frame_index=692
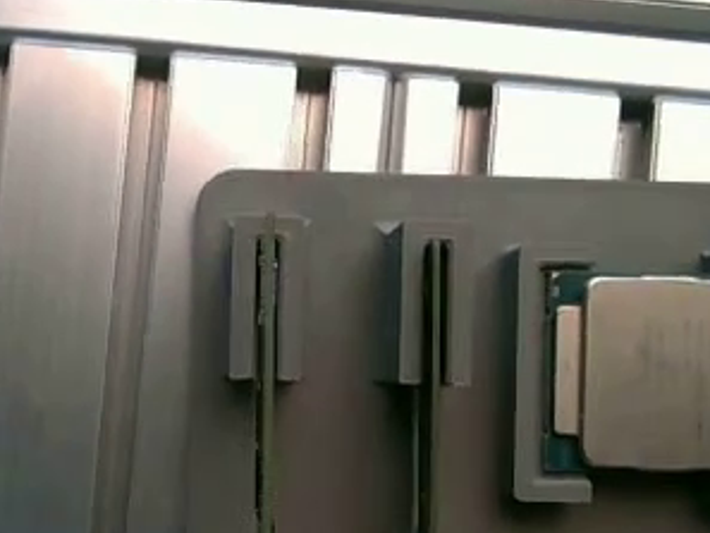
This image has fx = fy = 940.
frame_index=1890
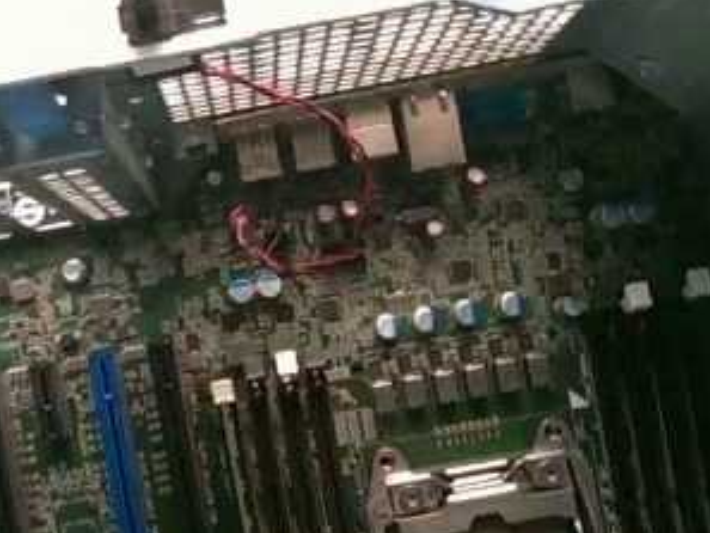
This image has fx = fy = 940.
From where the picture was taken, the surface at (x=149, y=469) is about 31.3 cm away.
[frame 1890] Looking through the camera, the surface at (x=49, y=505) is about 30.7 cm away.
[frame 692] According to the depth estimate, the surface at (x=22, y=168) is 22.6 cm from the camera.
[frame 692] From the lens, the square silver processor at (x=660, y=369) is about 21.9 cm away.
